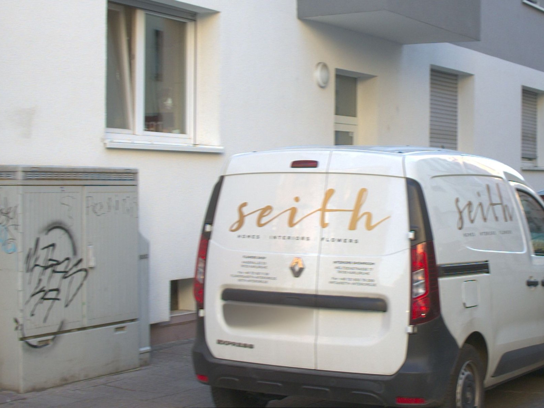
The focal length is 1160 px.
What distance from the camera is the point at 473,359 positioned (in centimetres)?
690

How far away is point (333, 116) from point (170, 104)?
7.70 feet

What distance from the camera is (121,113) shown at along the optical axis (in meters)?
10.2

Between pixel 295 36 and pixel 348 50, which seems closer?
pixel 295 36

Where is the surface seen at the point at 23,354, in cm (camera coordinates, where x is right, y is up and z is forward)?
(-172, -104, 809)

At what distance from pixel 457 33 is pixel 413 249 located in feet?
24.4

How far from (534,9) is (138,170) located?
1129 cm

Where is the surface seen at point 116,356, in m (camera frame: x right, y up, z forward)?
(-1.19, -1.16, 8.92)

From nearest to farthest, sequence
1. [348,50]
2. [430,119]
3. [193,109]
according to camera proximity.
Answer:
1. [193,109]
2. [348,50]
3. [430,119]

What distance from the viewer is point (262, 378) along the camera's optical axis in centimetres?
685

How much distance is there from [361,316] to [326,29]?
21.9ft

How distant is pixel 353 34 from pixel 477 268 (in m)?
6.92

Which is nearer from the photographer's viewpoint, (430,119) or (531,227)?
(531,227)

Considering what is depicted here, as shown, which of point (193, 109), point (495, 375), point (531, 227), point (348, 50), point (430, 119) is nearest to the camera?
point (495, 375)

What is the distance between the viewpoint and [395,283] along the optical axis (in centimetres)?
652

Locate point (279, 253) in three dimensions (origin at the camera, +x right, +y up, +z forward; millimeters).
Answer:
(45, -292, 6884)

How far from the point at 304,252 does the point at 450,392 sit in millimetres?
1143

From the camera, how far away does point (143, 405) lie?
8120 millimetres

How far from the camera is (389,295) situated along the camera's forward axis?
6.54 metres

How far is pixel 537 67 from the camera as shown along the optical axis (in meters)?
19.5

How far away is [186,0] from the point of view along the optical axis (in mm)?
10479

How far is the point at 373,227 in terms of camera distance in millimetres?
6639

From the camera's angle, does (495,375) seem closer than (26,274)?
Yes
